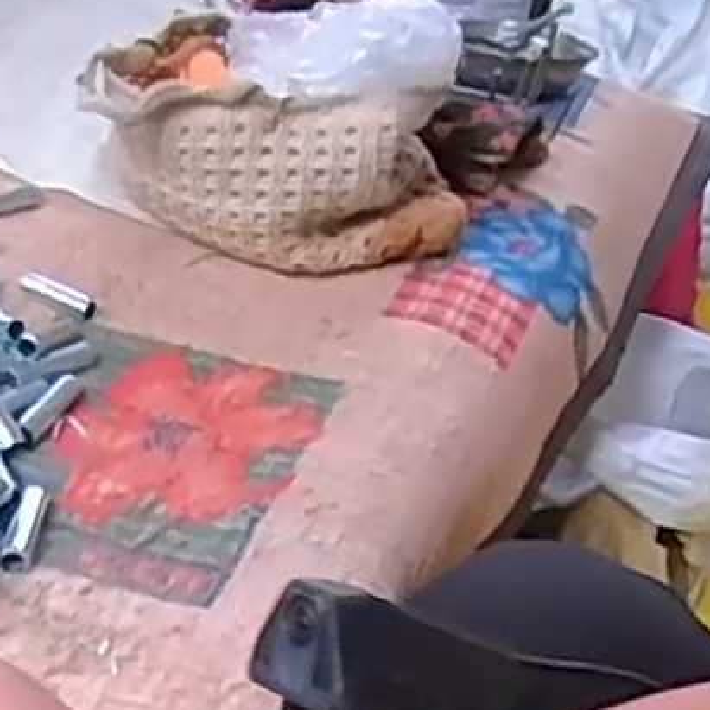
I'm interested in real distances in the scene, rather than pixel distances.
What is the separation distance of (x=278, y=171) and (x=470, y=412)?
158mm

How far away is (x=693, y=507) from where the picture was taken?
85.9 centimetres

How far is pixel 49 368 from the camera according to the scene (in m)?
0.566

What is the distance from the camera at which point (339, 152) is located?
25.02 inches

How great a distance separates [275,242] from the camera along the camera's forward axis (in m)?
0.654

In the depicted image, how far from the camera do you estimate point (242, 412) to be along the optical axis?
55.8 cm

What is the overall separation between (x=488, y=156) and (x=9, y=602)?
0.454 metres

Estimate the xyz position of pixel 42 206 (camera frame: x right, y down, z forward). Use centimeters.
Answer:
(-18.2, -8.6, 70.0)

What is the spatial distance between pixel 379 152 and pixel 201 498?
0.755 ft

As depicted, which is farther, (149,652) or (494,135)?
(494,135)

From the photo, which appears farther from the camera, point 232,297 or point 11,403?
point 232,297

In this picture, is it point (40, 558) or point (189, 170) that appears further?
point (189, 170)

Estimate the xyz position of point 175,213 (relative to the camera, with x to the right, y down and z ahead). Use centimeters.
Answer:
(-9.8, -7.7, 66.6)

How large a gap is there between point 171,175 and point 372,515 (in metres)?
0.243

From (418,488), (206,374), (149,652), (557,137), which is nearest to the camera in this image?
(149,652)

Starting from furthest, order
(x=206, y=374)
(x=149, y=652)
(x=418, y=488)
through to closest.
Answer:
(x=206, y=374) > (x=418, y=488) > (x=149, y=652)

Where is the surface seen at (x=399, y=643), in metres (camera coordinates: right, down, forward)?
(0.010, 0.069, 0.303)

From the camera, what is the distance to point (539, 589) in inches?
18.42

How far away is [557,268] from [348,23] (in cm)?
19.3

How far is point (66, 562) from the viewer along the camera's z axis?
467 mm

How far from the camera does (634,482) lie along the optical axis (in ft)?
2.787

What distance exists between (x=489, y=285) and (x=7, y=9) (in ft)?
1.722

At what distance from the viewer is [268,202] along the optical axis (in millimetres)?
639
